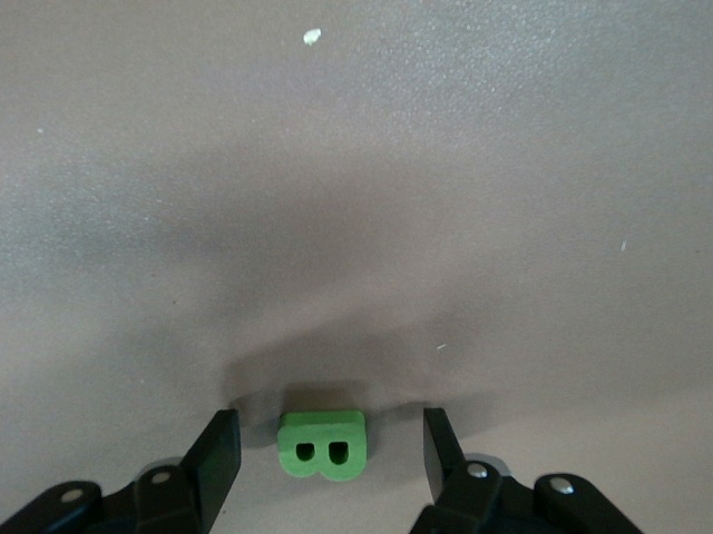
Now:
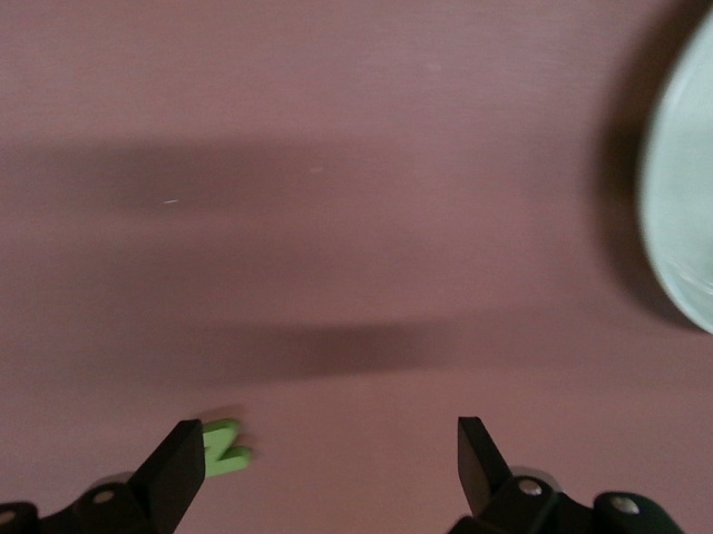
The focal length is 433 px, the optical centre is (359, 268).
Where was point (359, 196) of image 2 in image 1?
[691, 261]
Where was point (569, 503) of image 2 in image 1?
on the gripper
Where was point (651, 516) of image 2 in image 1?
on the gripper
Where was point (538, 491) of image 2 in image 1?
on the gripper
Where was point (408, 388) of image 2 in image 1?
out of view
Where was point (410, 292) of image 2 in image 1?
out of view
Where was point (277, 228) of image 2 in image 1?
[590, 335]
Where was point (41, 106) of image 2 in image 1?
[276, 285]
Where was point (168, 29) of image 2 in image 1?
[413, 137]
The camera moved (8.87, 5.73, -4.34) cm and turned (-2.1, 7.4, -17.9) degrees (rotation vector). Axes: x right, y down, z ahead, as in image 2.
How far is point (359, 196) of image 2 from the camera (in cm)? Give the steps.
Match in image 1: (691, 261)
Lens distortion: small
Corrected for the turn = (691, 261) rotated by (2.1, -7.4, 17.9) degrees = (600, 332)
Shift in x = 600 - 359 = 241 px
Pixels from centre = 600 - 359 = 241 px
Depth = (focal length × move right - pixels from centre × move ahead) / shift = (433 × 8.87 - 241 × (-4.34)) / 241 = (3840.71 - (-1045.94)) / 241 = 4886.65 / 241 = 20.3 cm
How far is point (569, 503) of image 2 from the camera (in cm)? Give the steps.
Match in image 1: it moves with the camera, so can't triangulate
Depth by eye ≈ 10.4 cm
